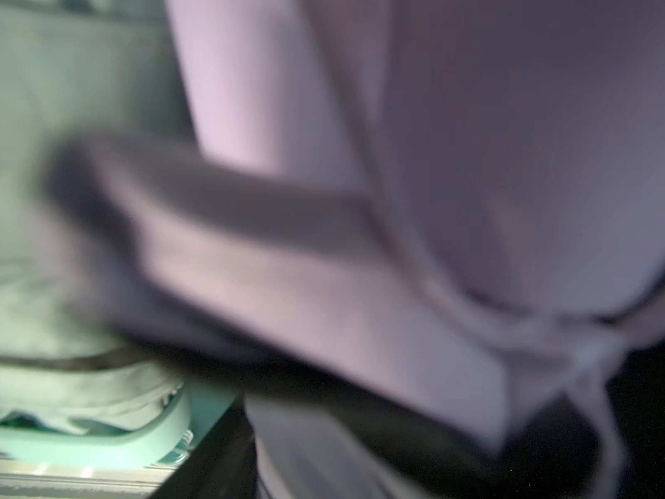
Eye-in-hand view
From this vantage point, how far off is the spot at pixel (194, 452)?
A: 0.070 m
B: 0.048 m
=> A
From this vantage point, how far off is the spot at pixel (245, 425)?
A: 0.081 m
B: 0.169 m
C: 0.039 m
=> A
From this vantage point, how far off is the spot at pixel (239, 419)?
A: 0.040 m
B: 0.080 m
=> B
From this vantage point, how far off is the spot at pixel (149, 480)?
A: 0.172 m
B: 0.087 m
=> A
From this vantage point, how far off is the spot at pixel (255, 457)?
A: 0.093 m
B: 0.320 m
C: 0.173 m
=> A
